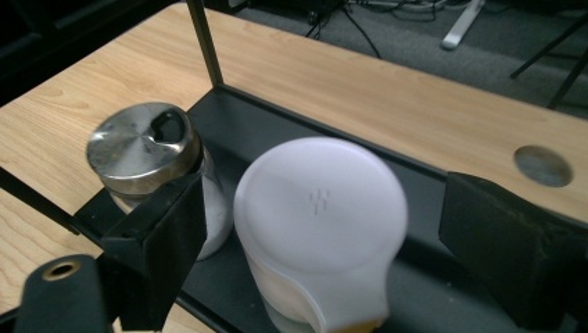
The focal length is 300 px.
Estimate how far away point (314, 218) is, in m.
0.100
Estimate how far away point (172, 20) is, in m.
0.464
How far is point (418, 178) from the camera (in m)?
0.264
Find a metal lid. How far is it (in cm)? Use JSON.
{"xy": [143, 150], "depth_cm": 14.9}
